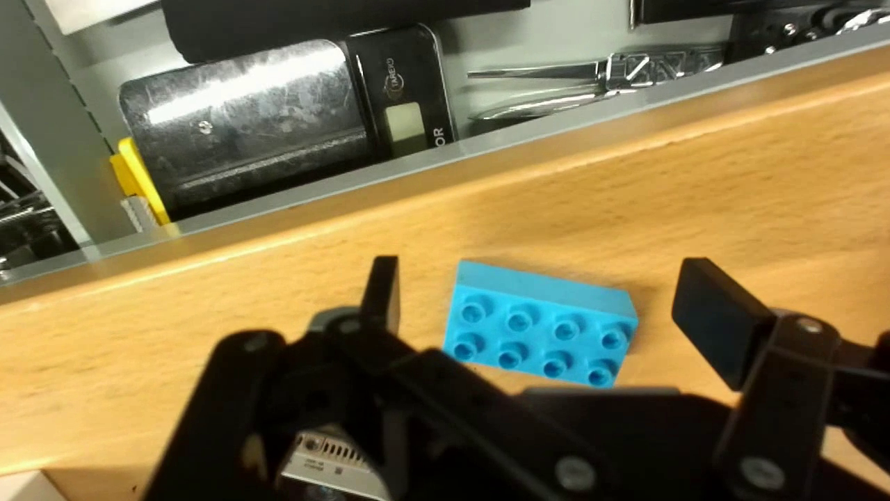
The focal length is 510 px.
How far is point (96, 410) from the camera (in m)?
0.253
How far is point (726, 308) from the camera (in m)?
0.134
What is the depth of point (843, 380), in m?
0.112
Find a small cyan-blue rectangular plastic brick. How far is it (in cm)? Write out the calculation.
Location: (539, 327)
Edge pixels: (449, 308), (631, 343)
Size in pixels = sqrt((631 - 449)**2 + (343 - 308)**2) = 185 px
Physical size ~ 6.8 cm
Distance = focal length * physical size / size in pixels = 510 * 6.8 / 185 = 18.7 cm
